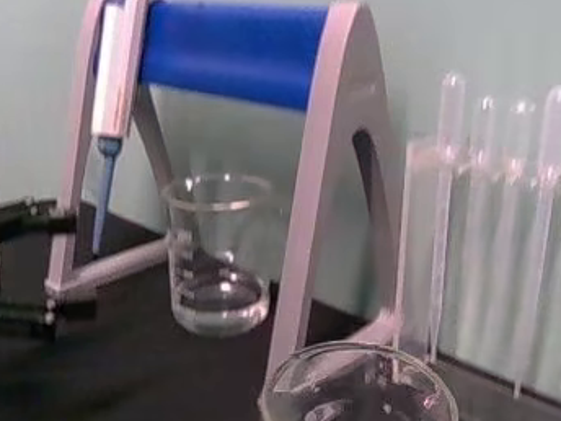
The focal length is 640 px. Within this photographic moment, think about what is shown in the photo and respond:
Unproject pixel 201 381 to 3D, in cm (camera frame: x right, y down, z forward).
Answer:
(-5.8, 12.6, 47.8)

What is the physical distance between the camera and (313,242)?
0.409m

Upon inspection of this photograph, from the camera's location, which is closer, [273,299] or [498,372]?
[498,372]

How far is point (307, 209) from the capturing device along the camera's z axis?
0.409m

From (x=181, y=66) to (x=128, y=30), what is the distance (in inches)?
2.10

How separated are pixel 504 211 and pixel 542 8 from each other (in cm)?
13.3

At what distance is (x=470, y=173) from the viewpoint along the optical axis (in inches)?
15.49

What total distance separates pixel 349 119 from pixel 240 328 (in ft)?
0.720

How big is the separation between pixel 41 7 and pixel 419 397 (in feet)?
2.611

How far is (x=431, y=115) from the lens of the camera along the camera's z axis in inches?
18.45

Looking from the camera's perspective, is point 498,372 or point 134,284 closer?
point 498,372

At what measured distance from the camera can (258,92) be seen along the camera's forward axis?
444 millimetres

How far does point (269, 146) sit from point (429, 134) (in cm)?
17.8

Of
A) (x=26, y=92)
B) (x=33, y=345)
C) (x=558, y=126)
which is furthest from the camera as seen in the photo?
(x=26, y=92)

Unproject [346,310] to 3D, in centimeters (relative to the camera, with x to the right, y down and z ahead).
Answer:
(6.0, 9.1, 57.8)

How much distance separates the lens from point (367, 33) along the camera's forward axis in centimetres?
40.1

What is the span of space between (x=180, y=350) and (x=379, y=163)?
8.64 inches

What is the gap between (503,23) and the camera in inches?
16.25

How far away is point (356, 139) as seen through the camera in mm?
438

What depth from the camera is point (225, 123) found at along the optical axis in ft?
2.098

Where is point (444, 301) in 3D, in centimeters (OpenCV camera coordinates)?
(12.8, 7.0, 49.2)

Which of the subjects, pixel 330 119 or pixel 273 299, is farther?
pixel 273 299

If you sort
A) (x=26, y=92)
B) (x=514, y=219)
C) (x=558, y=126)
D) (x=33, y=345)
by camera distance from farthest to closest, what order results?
(x=26, y=92)
(x=33, y=345)
(x=514, y=219)
(x=558, y=126)
